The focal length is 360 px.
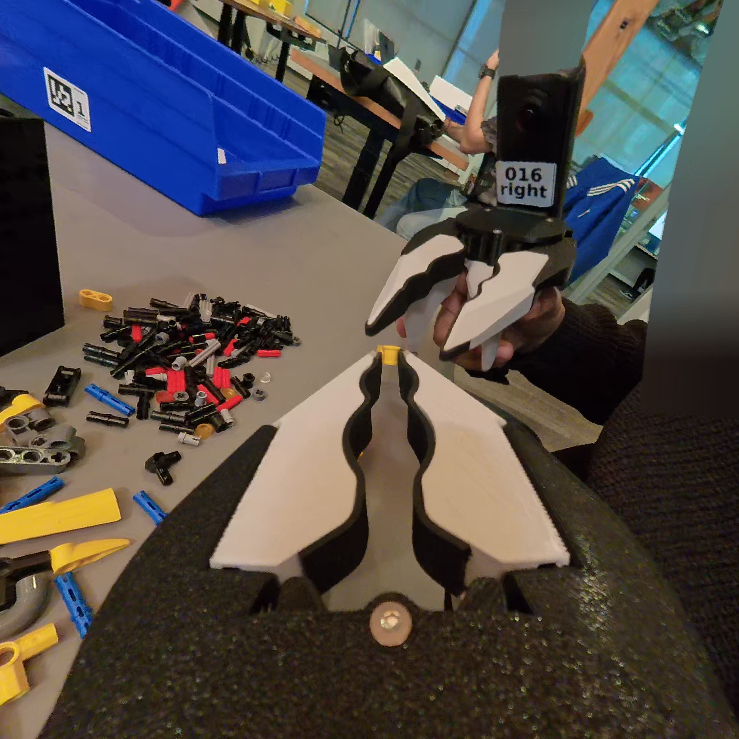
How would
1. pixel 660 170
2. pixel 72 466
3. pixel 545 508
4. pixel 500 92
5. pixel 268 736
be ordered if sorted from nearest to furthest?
pixel 268 736, pixel 545 508, pixel 72 466, pixel 500 92, pixel 660 170

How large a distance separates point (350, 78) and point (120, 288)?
4.866 ft

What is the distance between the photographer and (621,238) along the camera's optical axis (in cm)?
317.8

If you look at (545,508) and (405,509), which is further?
(405,509)

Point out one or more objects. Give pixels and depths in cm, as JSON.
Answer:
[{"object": "white sticker", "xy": [67, 99], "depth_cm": 34.8}, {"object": "white label", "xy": [525, 182], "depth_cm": 24.3}, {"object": "blue bin", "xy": [156, 113], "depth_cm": 32.1}]

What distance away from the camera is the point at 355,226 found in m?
0.537

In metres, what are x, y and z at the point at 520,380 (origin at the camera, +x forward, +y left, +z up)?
(2.061, -0.891, -0.070)

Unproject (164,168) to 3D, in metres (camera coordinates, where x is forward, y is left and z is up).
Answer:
(0.350, 0.179, 0.176)

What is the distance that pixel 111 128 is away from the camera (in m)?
0.348

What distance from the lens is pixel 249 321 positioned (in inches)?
11.05

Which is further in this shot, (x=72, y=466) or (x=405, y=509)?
(x=405, y=509)

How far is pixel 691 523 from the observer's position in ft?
0.550

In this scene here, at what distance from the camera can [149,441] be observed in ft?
0.615

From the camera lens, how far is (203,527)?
0.229ft

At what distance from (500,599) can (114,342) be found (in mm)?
242

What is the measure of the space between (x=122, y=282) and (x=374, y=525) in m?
0.230

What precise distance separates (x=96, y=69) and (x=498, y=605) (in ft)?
1.469

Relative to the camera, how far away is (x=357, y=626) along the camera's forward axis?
4.9 centimetres
